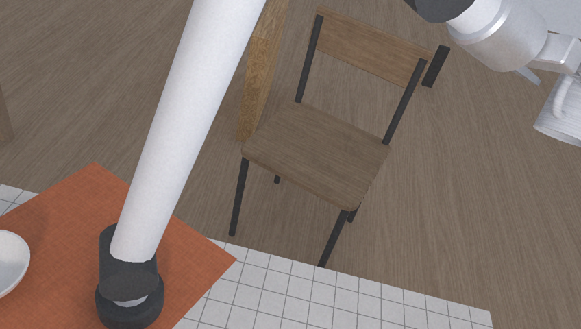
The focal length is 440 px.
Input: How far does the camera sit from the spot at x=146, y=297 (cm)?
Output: Approximately 52.2 cm.
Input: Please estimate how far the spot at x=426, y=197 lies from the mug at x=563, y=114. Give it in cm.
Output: I get 173.3 cm.
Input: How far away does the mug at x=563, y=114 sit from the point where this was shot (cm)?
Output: Roughly 50.0 cm.
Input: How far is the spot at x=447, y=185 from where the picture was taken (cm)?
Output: 228.2 cm, roughly.
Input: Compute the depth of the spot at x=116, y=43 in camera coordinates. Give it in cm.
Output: The spot at x=116, y=43 sits about 261.6 cm away.
